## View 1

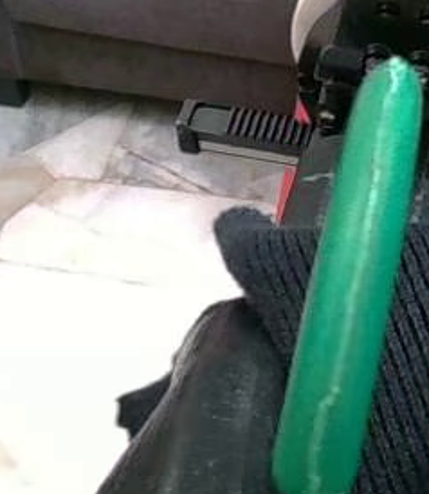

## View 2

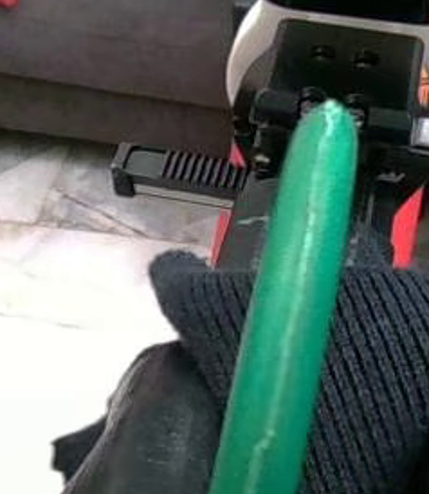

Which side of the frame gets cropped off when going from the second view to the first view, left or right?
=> right
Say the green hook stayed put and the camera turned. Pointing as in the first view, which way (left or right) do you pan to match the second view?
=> right
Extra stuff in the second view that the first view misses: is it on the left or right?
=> right
